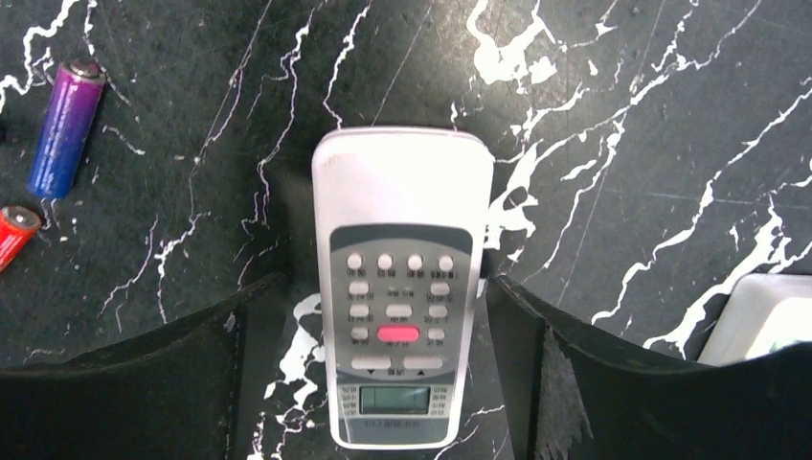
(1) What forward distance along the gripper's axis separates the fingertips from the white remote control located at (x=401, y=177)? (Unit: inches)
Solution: 0.3 inches
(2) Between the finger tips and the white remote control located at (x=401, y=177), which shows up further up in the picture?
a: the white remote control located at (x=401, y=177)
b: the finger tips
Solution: a
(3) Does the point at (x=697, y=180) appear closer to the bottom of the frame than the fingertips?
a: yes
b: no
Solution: b
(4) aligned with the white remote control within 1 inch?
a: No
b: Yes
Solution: a
